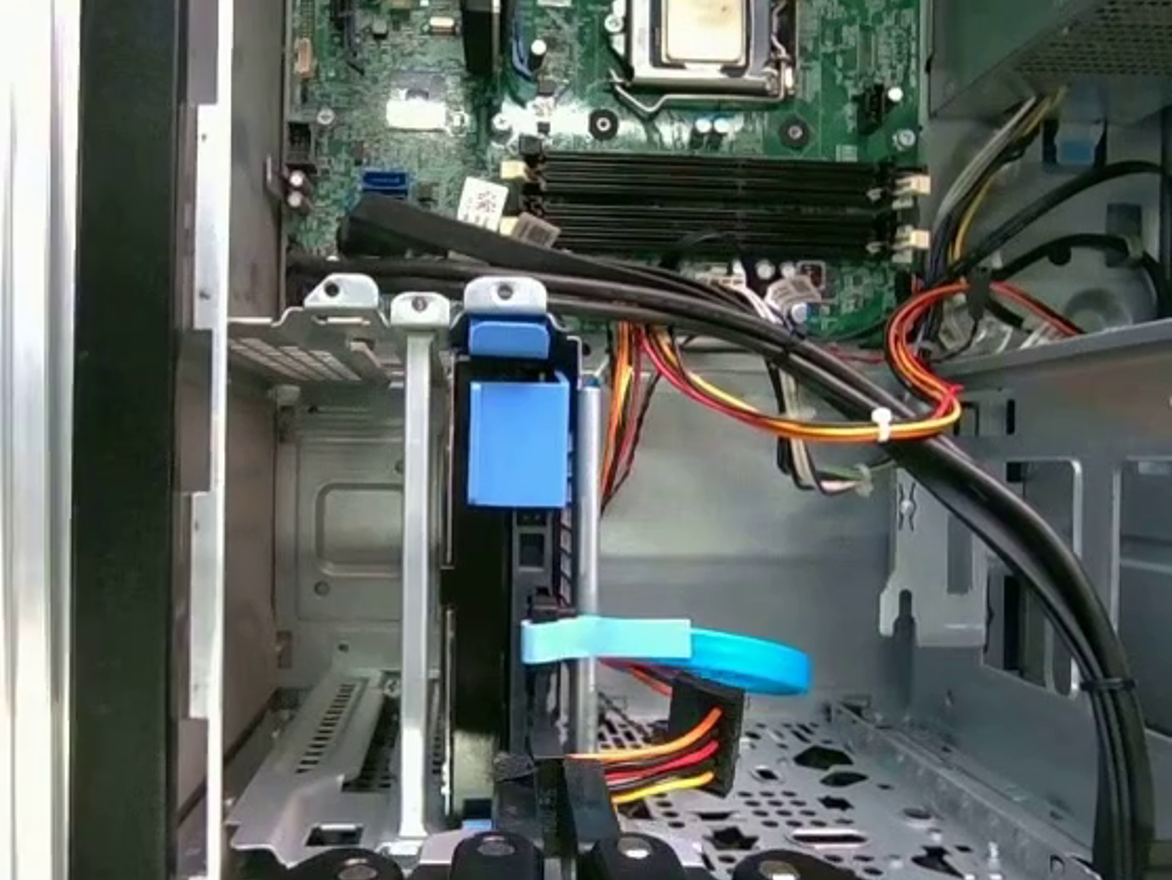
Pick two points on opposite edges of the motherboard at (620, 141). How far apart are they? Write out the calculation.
Actual span ≈ 24.2 cm
Edges: (288, 141), (918, 141)
Span in pixels = 918 - 288 = 630 px
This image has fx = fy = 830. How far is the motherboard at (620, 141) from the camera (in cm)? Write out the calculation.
Depth = focal length × actual span / span in pixels = 830 × 24.2 / 630 = 31.9 cm
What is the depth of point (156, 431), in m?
0.15
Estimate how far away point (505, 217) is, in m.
0.30
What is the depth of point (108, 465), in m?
0.15
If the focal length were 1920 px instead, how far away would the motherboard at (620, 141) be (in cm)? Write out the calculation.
Depth = focal length × actual span / span in pixels = 1920 × 24.2 / 630 = 73.8 cm
